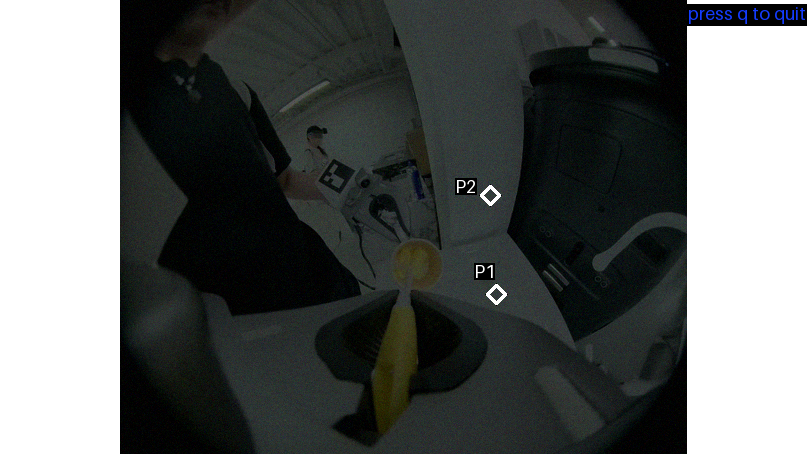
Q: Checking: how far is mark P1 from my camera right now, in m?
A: 0.301 m.
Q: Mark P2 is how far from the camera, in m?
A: 0.353 m.
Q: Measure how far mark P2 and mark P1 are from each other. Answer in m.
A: 0.285 m.
